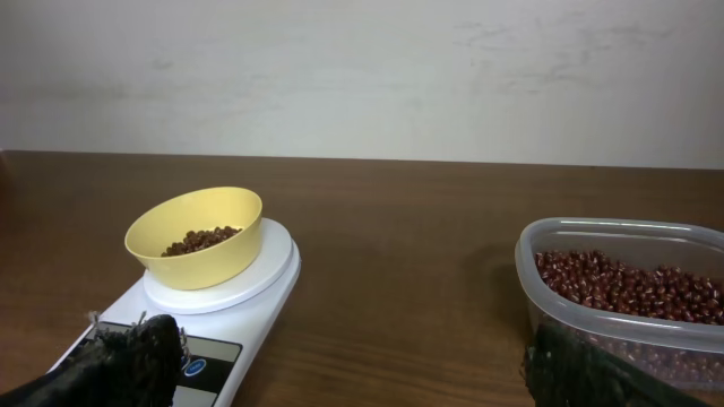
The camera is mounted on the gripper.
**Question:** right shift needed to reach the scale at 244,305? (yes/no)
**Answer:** no

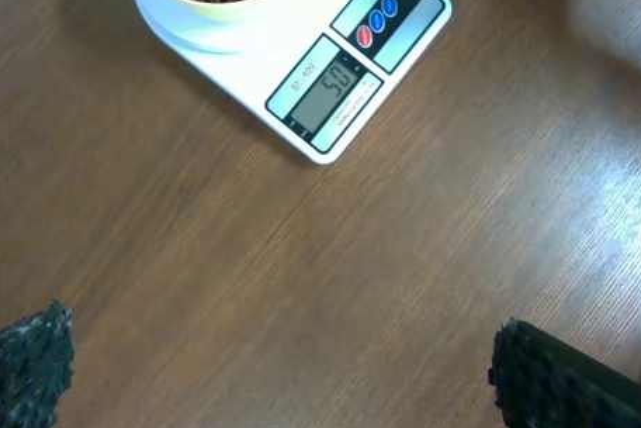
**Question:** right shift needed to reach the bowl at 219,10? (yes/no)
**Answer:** no

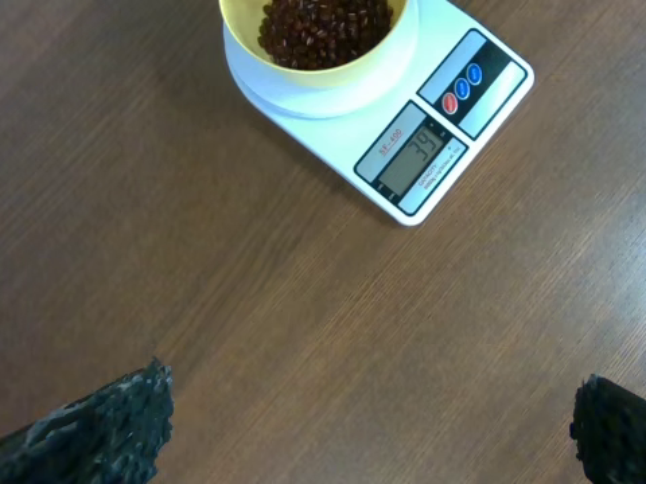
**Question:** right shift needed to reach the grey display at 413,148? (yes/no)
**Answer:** yes

